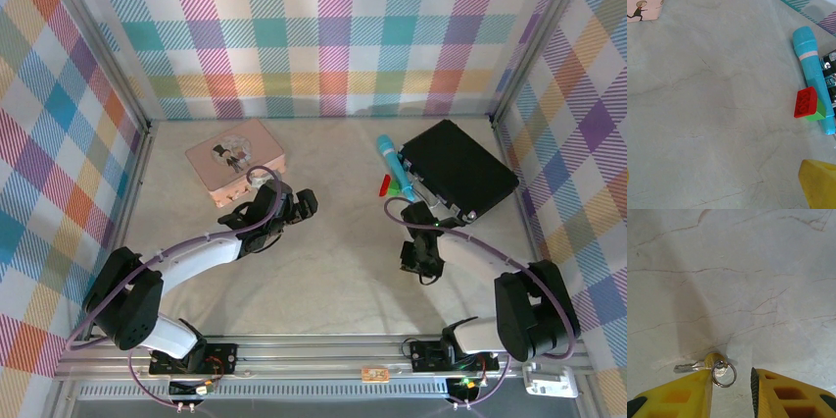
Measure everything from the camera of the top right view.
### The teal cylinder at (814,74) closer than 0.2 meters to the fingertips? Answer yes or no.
no

